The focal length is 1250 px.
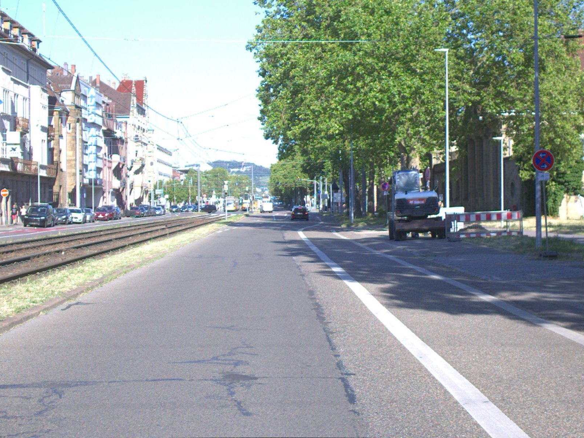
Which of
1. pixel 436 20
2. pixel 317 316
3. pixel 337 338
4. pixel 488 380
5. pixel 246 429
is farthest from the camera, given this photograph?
pixel 436 20

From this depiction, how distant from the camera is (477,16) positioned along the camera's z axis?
65521mm

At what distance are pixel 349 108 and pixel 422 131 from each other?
3.80 meters

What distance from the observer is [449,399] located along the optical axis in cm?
986

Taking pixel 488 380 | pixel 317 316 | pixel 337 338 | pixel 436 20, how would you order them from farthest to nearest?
pixel 436 20, pixel 317 316, pixel 337 338, pixel 488 380

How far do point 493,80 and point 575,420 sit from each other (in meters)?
56.5

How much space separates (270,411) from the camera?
359 inches

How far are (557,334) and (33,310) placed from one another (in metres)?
6.67

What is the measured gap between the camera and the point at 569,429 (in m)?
8.70

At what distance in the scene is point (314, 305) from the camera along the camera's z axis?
18817 millimetres

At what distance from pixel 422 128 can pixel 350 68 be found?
487 cm

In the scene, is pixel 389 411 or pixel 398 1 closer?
pixel 389 411

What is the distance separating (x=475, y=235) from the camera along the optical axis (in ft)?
156

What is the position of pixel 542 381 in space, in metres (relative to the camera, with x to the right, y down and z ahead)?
(2.21, 1.42, 11.06)

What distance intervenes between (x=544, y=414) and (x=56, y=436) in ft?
11.8

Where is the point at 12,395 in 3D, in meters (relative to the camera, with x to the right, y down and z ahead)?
(-2.19, 1.38, 9.79)

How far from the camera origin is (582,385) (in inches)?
432

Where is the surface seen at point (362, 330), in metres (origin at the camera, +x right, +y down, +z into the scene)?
(0.85, 1.34, 15.20)

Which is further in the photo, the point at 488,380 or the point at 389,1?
the point at 389,1

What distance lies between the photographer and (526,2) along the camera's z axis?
60417mm

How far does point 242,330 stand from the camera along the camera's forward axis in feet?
49.3

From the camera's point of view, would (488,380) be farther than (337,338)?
No

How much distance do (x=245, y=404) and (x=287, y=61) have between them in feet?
197
